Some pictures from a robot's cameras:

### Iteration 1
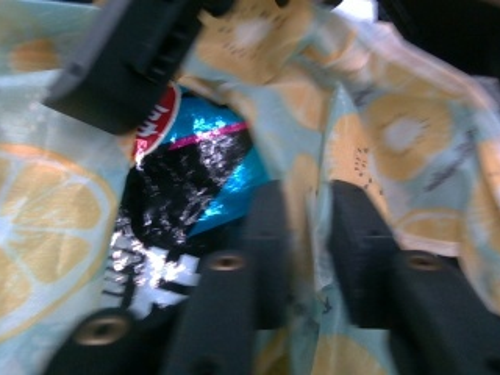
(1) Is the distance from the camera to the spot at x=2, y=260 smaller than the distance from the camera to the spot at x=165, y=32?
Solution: no

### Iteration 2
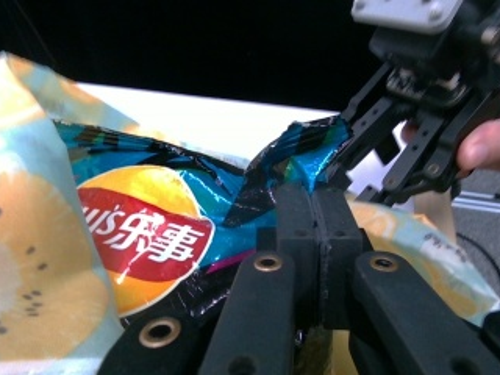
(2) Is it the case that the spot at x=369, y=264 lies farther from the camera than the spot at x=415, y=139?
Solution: no
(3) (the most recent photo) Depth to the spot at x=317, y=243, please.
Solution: approximately 8.0 cm
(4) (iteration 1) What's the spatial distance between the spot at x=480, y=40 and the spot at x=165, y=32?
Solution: approximately 30.2 cm
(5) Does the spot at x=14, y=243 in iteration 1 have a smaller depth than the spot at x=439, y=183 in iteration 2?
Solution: yes
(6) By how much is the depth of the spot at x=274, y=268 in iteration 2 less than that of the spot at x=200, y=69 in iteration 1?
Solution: 5.6 cm
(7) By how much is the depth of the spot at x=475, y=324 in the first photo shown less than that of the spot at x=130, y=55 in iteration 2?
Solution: 125.1 cm
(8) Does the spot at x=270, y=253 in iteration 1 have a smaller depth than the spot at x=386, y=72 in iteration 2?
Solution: yes
